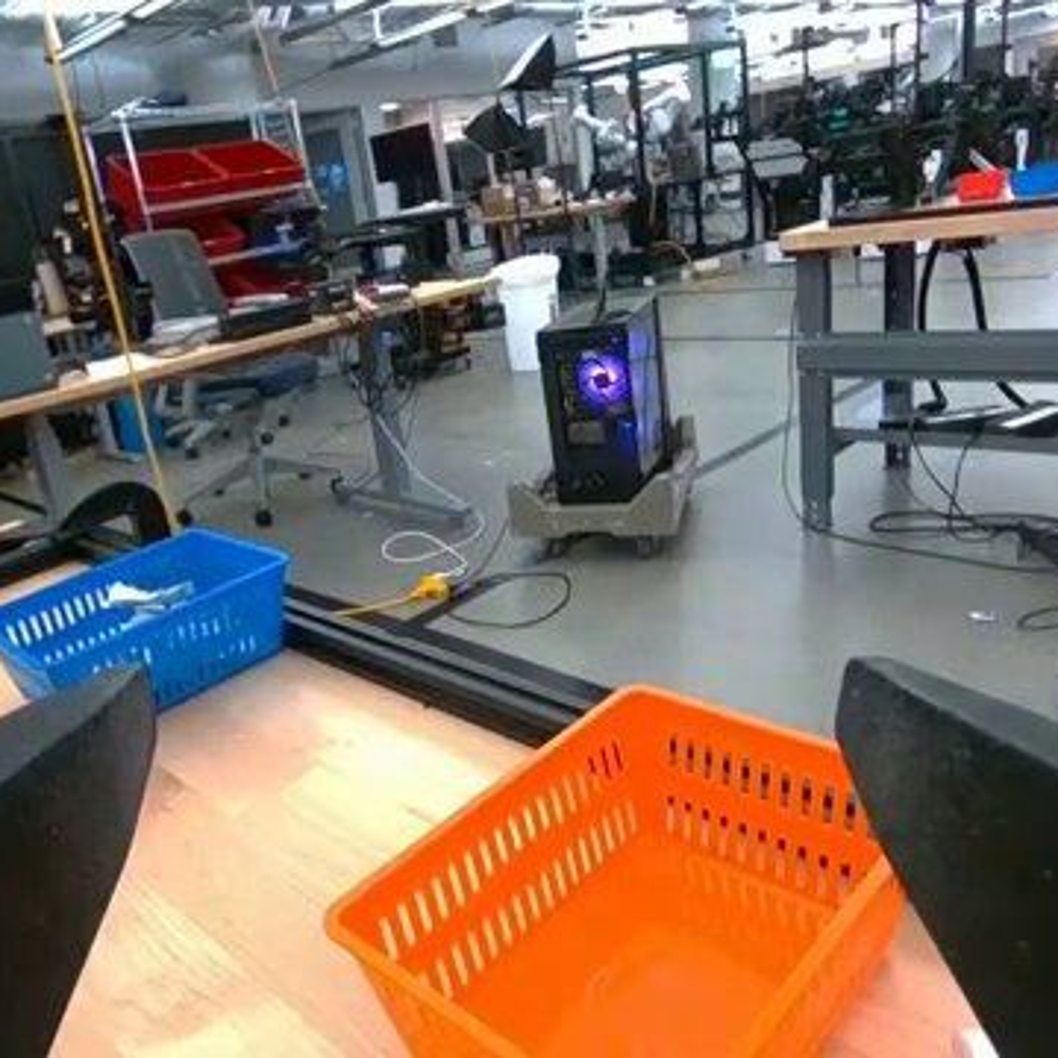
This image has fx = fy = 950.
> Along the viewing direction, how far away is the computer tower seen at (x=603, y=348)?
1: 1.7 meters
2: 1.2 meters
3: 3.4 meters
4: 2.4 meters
4
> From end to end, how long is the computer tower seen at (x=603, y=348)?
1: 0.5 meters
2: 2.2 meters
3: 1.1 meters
1
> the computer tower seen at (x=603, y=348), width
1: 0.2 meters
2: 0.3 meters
2
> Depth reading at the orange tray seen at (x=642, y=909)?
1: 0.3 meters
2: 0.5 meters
1
